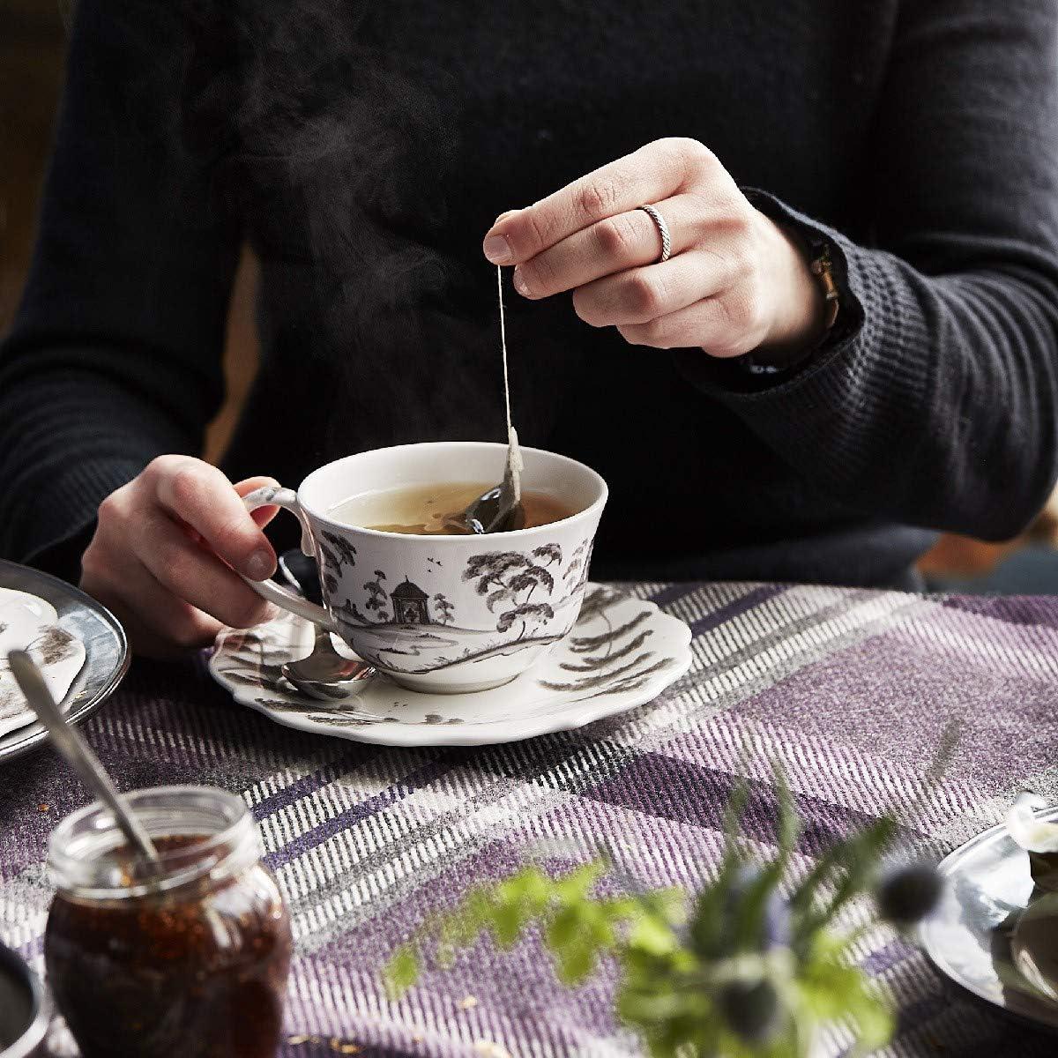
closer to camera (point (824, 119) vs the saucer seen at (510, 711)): The saucer seen at (510, 711).
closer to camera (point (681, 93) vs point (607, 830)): Point (607, 830).
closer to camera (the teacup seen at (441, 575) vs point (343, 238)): The teacup seen at (441, 575).
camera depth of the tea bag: 28.2in.
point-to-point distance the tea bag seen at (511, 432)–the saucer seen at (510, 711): 4.3in.
